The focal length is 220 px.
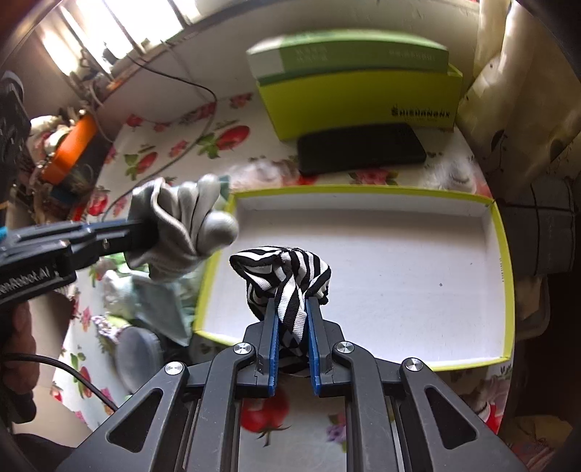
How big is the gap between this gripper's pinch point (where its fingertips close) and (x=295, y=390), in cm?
10.1

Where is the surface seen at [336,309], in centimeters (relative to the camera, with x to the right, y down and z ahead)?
(4.1, 5.5, 18.8)

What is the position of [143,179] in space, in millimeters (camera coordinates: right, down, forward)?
(-314, -144, 391)

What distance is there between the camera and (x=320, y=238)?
0.223 m

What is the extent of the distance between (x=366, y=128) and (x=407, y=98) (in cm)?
7.6

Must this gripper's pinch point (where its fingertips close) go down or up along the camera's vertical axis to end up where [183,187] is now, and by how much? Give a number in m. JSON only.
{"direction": "up", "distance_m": 0.070}

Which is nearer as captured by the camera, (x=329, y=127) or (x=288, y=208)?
(x=288, y=208)

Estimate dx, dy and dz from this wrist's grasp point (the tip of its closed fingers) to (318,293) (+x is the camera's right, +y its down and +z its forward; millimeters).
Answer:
(15, -11, -7)

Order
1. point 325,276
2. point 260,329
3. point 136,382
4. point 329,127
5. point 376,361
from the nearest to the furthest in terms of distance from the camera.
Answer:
point 376,361 < point 260,329 < point 325,276 < point 136,382 < point 329,127

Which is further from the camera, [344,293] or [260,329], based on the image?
[344,293]

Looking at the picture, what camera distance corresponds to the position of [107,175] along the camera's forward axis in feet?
1.305

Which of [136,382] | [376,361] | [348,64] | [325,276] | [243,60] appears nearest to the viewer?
[376,361]

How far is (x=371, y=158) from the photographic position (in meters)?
0.238

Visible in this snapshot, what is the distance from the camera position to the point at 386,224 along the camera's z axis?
8.26 inches

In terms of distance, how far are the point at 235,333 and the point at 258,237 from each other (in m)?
0.105

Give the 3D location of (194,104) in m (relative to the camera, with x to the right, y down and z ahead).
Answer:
(-0.231, -0.345, 0.423)

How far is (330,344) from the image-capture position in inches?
3.21

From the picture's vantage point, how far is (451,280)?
0.165m

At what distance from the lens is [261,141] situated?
1.047 ft

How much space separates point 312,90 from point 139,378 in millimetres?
371

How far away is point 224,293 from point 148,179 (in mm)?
341

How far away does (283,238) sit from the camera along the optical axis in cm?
23.5

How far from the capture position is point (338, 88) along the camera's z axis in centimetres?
21.9

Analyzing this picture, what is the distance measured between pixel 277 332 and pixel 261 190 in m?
0.171

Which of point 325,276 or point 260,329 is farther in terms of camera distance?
point 325,276

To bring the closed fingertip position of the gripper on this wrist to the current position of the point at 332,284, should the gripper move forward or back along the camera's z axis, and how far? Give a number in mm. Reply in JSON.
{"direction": "forward", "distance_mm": 70}

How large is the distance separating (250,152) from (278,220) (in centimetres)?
14.3
